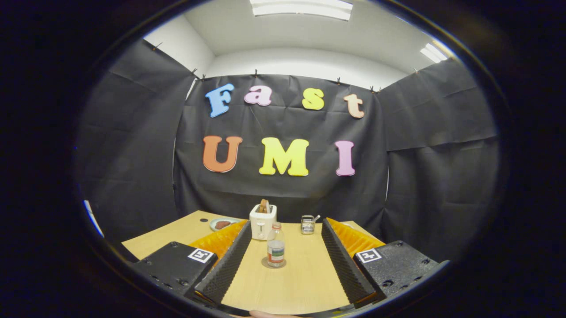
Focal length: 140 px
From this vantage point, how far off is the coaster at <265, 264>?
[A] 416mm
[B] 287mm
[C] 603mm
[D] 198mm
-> [A] 416mm
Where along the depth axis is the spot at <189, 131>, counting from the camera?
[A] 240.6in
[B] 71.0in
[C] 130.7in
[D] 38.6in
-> [D] 38.6in
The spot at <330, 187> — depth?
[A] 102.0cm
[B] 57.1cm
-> [A] 102.0cm
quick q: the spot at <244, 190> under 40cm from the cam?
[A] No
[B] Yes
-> [A] No
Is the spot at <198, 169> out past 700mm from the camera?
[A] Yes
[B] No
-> [A] Yes
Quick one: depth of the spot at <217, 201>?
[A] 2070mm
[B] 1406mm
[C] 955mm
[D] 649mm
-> [C] 955mm
